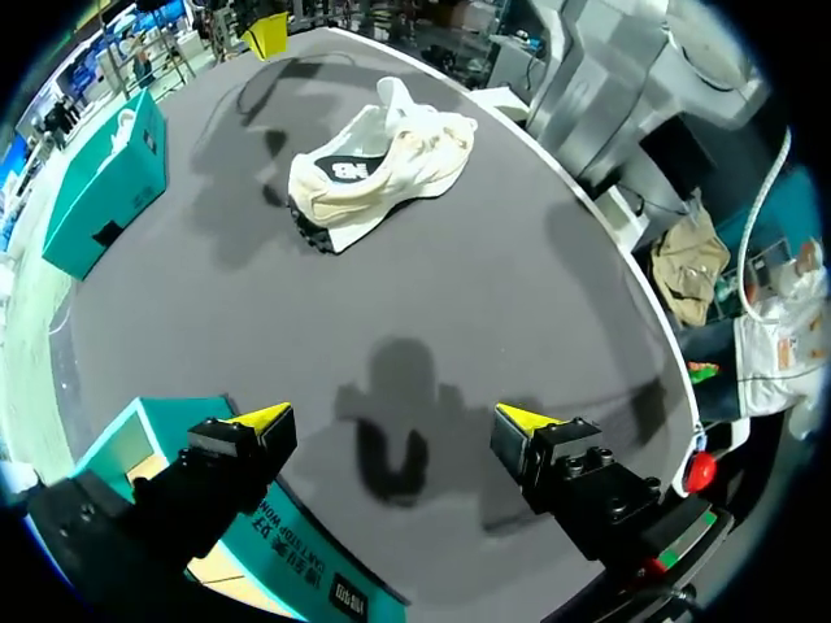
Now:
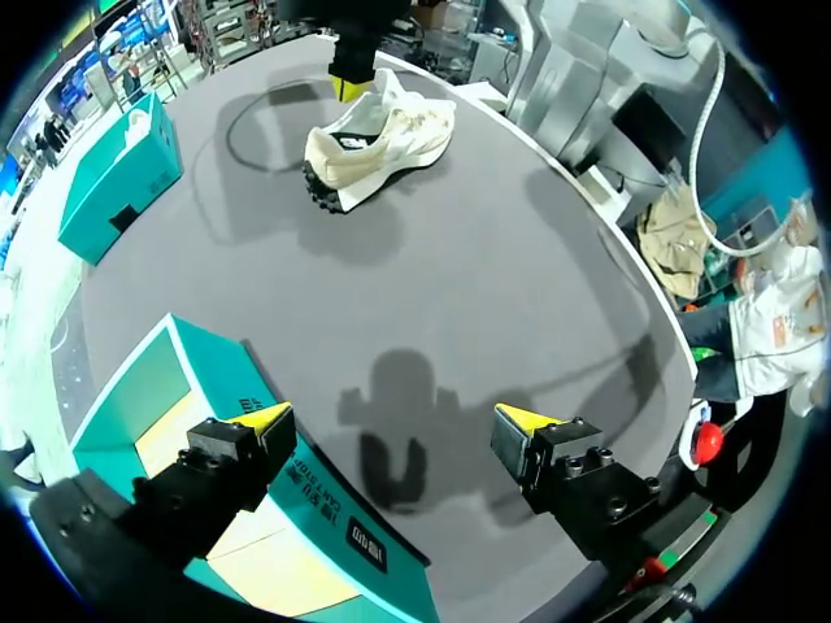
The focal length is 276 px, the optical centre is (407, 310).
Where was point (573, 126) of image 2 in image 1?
[599, 146]
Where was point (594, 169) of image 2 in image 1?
[613, 189]
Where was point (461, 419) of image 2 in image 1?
[452, 489]
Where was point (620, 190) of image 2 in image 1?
[638, 213]
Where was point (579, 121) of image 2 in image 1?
[606, 141]
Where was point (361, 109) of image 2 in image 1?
[362, 126]
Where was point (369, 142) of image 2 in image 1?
[369, 168]
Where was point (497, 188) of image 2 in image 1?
[516, 225]
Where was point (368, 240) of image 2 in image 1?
[362, 288]
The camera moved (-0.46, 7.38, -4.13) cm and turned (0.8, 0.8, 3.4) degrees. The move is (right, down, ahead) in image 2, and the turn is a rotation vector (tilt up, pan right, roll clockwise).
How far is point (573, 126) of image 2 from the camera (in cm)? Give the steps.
Same point in image 1: (599, 146)
Lens distortion: too large to triangulate
Depth ≈ 56.6 cm
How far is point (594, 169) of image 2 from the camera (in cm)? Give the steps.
Same point in image 1: (613, 189)
Lens distortion: too large to triangulate
Depth ≈ 79.3 cm
